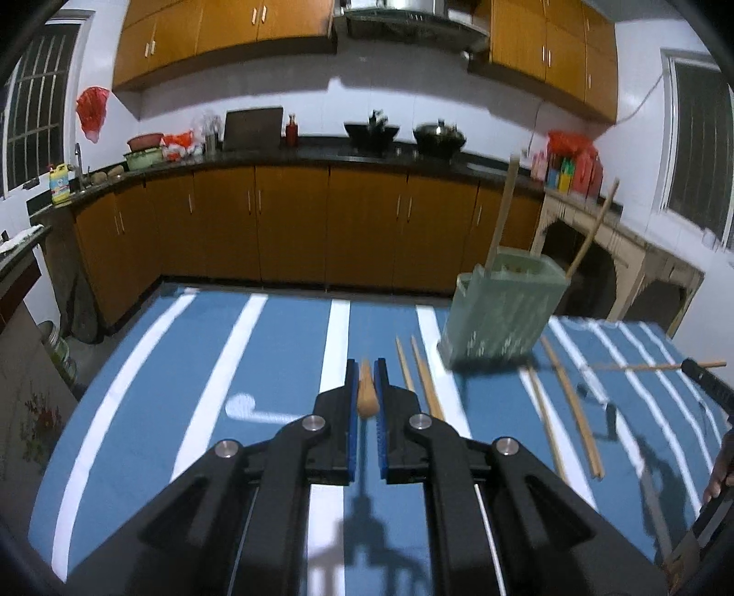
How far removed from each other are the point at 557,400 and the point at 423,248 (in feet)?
4.163

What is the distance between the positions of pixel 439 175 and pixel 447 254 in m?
0.451

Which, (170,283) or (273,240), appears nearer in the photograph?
(273,240)

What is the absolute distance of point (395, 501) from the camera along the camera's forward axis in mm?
198

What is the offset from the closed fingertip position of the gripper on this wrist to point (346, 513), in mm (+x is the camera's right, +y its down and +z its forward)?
(-16, 144, 54)

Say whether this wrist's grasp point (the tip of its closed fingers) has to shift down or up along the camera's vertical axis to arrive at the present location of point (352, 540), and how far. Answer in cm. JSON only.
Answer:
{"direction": "down", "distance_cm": 15.9}

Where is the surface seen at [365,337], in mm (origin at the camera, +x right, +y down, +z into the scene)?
(-1, 53, 381)

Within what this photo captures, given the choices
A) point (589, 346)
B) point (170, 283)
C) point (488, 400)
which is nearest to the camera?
point (488, 400)

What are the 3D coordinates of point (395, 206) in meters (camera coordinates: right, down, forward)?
(0.149, -0.467, 1.365)

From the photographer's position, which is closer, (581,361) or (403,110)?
(581,361)

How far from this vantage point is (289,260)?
1522 mm

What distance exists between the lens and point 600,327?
0.458 meters

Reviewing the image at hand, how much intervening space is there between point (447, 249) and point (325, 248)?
0.675 m

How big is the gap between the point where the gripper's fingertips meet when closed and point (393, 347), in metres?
0.243

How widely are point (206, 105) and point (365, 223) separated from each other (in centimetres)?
154.4

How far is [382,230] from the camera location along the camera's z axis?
1.438 metres

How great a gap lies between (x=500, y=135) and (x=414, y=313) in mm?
1891

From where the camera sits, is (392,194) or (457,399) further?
(392,194)

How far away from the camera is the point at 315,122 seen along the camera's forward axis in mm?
1583

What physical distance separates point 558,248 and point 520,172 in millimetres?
720

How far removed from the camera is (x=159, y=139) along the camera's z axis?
4.508ft

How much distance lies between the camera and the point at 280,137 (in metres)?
1.578

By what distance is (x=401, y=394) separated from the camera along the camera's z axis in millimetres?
92

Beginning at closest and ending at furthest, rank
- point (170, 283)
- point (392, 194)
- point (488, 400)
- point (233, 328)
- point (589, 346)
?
point (488, 400) → point (233, 328) → point (589, 346) → point (392, 194) → point (170, 283)

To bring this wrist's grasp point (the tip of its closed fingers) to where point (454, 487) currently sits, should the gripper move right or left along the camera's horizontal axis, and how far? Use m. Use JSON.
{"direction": "right", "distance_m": 0.020}

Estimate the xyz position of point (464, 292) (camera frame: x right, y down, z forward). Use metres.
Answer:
(0.110, -0.007, 0.300)

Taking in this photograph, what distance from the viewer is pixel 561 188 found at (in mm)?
1565
